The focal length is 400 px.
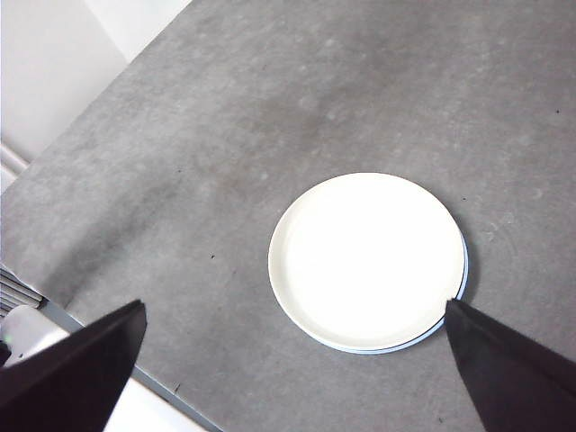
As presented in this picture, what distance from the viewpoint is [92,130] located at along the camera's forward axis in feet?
2.51

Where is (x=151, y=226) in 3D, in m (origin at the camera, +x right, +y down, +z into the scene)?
(-0.205, 0.017, 0.582)

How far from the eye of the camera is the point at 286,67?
694 millimetres

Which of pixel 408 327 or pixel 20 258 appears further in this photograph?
pixel 20 258

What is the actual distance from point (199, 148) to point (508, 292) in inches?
18.55

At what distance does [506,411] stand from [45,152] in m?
0.87

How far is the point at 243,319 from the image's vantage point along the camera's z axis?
462 millimetres

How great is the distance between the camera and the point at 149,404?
43.9cm

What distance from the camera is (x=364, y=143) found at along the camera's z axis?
0.55 meters

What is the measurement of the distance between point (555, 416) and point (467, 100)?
20.80 inches

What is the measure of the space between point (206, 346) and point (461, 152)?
37.9cm

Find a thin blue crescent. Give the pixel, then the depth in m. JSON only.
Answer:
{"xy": [465, 267], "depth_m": 0.406}

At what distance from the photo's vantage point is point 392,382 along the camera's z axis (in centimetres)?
38.3

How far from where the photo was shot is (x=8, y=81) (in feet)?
4.01

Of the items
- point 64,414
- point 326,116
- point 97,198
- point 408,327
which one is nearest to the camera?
point 64,414

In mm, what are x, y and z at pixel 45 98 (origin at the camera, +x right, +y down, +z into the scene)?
(-813, -378, 1327)

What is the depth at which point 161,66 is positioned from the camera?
81.4cm

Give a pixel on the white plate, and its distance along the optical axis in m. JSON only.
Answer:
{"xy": [368, 259], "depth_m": 0.449}

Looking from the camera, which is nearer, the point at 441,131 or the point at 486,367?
the point at 486,367
